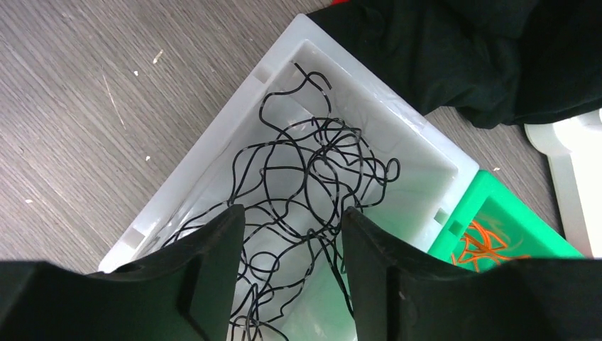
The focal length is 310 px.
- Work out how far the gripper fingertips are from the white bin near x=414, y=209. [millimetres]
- Approximately 69 millimetres.
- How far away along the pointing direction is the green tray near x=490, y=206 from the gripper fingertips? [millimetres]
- Approximately 11 millimetres.
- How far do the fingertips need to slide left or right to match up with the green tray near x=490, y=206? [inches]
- Right 4.2 inches.
